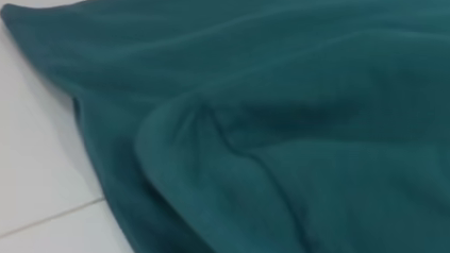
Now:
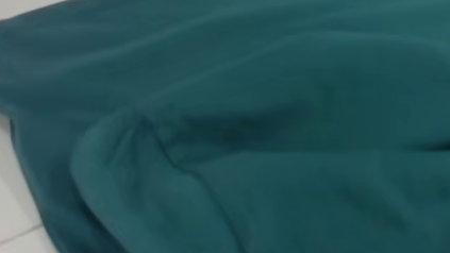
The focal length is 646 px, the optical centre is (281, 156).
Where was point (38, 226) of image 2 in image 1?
[100, 200]
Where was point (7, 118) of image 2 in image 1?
[71, 97]
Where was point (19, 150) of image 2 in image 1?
[83, 127]
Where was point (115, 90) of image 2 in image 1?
[173, 77]
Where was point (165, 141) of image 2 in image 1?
[224, 126]
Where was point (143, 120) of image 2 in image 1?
[204, 105]
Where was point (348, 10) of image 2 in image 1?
[401, 12]
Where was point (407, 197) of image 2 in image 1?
out of view
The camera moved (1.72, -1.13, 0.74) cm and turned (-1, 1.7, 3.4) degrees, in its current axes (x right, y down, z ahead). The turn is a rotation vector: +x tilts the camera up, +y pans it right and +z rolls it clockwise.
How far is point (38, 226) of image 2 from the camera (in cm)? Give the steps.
Match in image 1: (100, 200)
Lens distortion: small
With the camera's turn undone = (100, 200) rotated by (1, -1.7, -3.4) degrees = (82, 200)
Disparity in x = 82 - 38 = 44 px
Pixels from centre = 82 - 281 = -199 px
Depth = (focal length * move right - pixels from centre * move ahead) / disparity = (646 * 1.72 - (-199) * 0.74) / 44 = (1111.12 - (-147.26)) / 44 = 1258.38 / 44 = 28.6 cm
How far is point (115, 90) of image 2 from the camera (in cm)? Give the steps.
Match in image 1: (173, 77)
Lens distortion: small
With the camera's turn undone = (173, 77) rotated by (1, -1.7, -3.4) degrees = (148, 72)
Disparity in x = 148 - 115 = 33 px
Pixels from centre = 148 - 281 = -133 px
Depth = (focal length * move right - pixels from centre * move ahead) / disparity = (646 * 1.72 - (-133) * 0.74) / 33 = (1111.12 - (-98.42)) / 33 = 1209.54 / 33 = 36.7 cm
